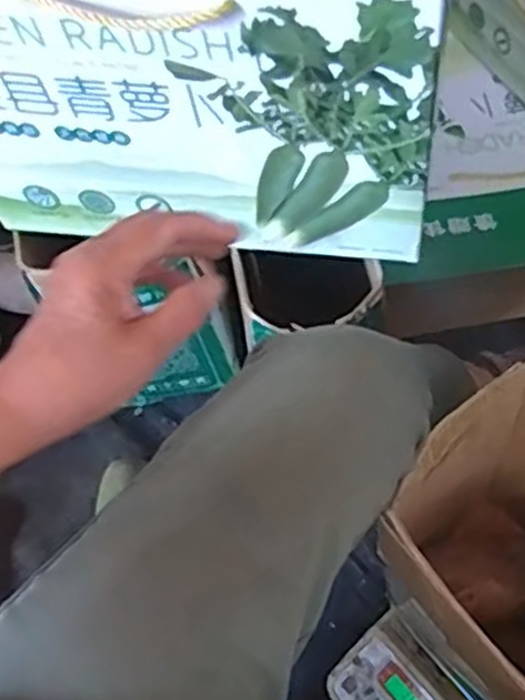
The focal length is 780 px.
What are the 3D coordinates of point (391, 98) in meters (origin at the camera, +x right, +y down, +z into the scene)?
(0.080, -0.151, 0.475)

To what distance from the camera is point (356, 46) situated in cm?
44.7

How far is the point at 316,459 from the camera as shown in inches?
14.85

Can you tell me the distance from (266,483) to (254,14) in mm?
255

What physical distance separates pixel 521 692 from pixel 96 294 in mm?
293

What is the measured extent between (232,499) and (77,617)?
100mm

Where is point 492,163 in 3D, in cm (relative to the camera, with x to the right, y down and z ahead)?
(25.1, -20.0, 83.4)

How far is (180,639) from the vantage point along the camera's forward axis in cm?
38.1

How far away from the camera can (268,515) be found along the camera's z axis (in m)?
0.378

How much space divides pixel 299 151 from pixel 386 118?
68mm

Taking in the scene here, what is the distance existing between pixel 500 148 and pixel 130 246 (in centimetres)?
59.8

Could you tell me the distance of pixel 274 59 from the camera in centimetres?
46.7

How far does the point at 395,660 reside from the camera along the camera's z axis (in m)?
0.661

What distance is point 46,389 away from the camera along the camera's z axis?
1.166 feet

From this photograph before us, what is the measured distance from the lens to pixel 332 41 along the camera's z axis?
17.59 inches

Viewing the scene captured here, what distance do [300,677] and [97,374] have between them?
47.5 centimetres

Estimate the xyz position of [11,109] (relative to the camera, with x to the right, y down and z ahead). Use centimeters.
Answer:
(-16.5, -15.9, 55.4)

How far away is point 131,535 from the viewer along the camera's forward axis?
39.3cm
